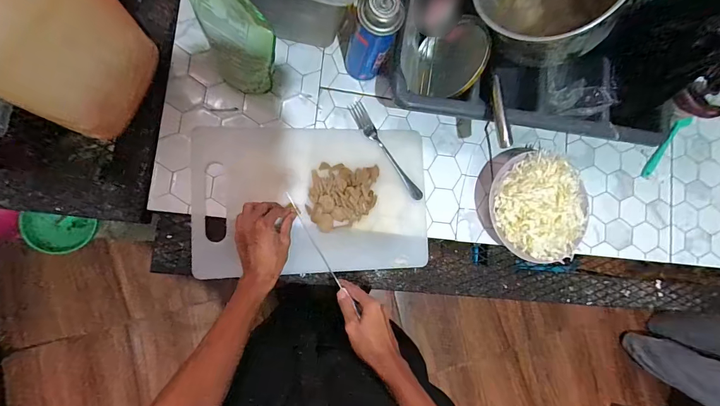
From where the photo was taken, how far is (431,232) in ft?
2.118

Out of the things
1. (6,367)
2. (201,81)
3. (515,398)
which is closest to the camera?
(201,81)

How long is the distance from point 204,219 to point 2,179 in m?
0.298

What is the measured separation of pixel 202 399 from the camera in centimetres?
35.4

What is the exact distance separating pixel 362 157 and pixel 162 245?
36.6 cm

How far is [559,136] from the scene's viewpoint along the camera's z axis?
2.318 feet

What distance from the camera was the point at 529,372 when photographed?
1.466 metres

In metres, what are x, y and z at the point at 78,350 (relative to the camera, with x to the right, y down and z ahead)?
(-0.965, 0.504, 1.215)

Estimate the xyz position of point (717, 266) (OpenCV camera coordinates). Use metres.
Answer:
(0.741, 0.132, 0.735)

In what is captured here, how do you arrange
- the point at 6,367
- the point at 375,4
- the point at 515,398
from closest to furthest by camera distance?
the point at 375,4
the point at 6,367
the point at 515,398

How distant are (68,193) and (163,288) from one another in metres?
0.820

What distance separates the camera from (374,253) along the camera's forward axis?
24.90 inches

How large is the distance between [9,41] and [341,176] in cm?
43.0

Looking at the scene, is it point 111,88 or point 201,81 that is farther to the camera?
point 201,81

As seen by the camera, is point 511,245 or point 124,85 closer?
point 124,85

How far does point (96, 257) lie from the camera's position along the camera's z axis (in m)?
1.227

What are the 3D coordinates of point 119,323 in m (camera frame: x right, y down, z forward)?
(-0.848, 0.425, 1.251)

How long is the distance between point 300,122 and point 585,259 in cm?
60.9

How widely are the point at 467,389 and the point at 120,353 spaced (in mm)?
1296

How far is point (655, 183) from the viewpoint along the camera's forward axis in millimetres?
726

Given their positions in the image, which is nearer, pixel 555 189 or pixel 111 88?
pixel 111 88

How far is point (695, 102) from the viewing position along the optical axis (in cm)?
61.7

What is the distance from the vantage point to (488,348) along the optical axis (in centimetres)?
143.3
